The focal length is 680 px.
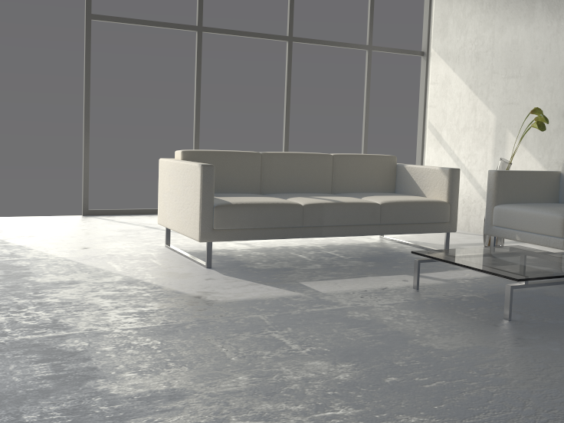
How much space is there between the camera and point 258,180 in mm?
4605

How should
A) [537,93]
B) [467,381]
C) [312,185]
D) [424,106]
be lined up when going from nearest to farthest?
[467,381] → [312,185] → [537,93] → [424,106]

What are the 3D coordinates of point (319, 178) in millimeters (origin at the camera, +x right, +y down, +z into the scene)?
(269, -237, 4819)

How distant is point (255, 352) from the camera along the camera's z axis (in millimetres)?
2401

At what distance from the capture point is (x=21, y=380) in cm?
205

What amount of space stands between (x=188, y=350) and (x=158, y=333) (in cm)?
23

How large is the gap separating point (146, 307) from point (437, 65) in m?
4.23

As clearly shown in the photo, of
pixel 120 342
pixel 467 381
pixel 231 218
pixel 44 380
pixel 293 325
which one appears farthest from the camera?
pixel 231 218

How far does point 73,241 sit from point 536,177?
3184mm

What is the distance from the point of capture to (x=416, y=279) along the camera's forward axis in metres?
3.53

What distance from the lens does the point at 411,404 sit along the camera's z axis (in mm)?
1992

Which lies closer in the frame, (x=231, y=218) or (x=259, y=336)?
(x=259, y=336)

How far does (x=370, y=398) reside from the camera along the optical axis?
203 cm

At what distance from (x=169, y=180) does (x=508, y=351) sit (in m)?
2.44

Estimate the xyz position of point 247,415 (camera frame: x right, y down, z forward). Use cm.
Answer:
(-9, 55, 186)

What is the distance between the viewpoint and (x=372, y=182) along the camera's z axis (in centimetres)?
503

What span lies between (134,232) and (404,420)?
11.8ft

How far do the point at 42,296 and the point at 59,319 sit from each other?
0.41 m

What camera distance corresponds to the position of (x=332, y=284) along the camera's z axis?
357cm

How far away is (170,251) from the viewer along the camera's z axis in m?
4.37

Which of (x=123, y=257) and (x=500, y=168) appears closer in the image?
(x=123, y=257)

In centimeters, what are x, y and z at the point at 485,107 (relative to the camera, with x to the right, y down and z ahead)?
(171, -88, 571)

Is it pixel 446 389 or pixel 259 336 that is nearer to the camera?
pixel 446 389
